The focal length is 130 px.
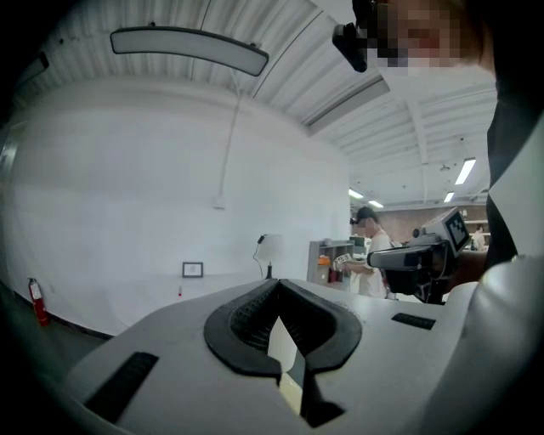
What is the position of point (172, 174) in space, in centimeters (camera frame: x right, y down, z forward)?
(-79.1, -33.4, 82.3)

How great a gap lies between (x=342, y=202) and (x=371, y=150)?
3.876 ft

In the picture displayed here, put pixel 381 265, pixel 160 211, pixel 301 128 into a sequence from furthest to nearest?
pixel 301 128 > pixel 160 211 > pixel 381 265

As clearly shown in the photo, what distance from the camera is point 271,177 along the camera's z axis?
126.5 cm

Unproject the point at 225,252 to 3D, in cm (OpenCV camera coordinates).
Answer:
(-40.1, 29.2, 99.8)

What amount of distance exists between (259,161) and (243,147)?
0.21m

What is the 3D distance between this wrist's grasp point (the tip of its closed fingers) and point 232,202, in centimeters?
102.9

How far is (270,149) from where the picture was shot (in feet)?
4.21

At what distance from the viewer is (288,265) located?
130.3 centimetres

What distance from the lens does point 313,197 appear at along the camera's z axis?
5.098ft

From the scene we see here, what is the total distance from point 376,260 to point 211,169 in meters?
1.16

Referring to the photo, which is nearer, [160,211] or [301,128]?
[160,211]

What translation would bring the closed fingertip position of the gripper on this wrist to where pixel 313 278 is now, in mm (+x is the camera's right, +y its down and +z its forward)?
(451, 671, 1296)

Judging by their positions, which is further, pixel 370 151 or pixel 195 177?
pixel 370 151

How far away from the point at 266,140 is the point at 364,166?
233.5cm

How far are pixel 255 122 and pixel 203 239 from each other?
4.219ft

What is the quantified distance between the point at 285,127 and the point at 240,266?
1.65 metres

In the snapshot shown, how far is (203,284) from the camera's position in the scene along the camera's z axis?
75.5cm

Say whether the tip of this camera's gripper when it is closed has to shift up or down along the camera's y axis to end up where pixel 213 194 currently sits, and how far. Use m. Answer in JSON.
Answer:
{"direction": "up", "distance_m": 0.243}

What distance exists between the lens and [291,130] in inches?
57.48

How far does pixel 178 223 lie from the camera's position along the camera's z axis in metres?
0.84

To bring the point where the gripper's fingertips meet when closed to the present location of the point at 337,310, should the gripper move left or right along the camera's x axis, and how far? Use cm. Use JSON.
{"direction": "right", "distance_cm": 2.8}

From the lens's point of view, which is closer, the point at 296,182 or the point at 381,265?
the point at 381,265

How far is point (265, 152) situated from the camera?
1248mm

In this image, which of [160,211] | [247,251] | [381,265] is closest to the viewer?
[381,265]

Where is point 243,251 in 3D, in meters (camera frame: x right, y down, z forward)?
(-0.268, 0.293, 1.075)

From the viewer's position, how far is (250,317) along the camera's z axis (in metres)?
0.07
